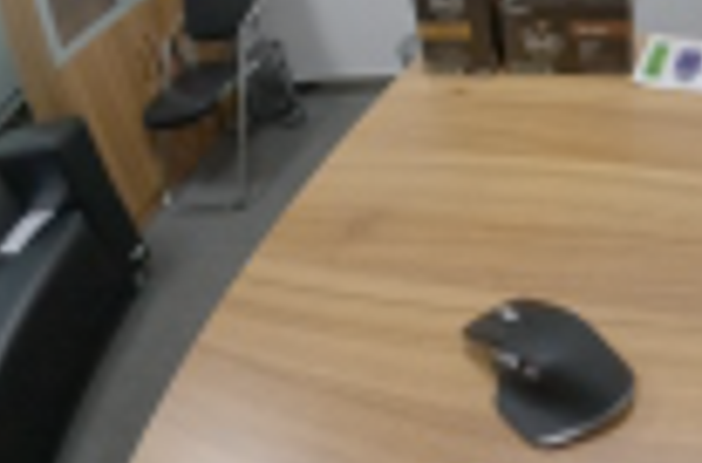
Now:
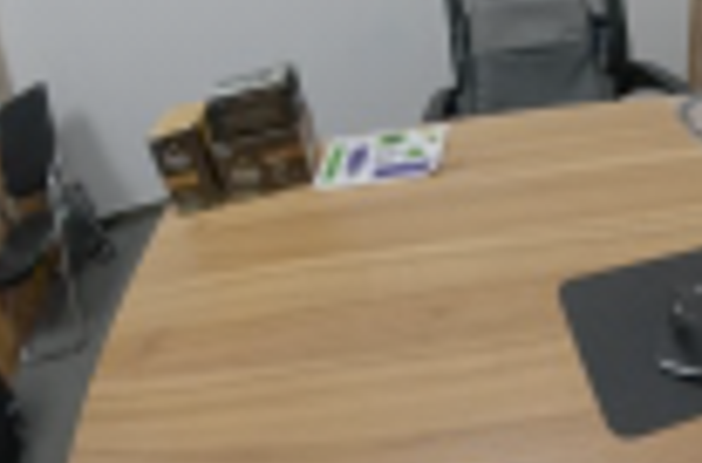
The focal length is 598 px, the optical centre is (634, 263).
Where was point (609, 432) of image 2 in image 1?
out of view
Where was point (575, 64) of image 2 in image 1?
out of view
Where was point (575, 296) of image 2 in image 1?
out of view
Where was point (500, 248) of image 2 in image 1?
out of view
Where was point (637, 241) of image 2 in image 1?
out of view
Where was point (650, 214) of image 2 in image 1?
out of view
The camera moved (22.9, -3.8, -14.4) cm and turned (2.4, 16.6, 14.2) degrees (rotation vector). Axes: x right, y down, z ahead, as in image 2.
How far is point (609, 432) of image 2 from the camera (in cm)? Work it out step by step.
Match in image 1: out of view, so can't triangulate
Depth ≈ 51.7 cm
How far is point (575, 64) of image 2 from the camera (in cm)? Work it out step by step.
Match in image 1: out of view, so can't triangulate
Depth ≈ 126.3 cm
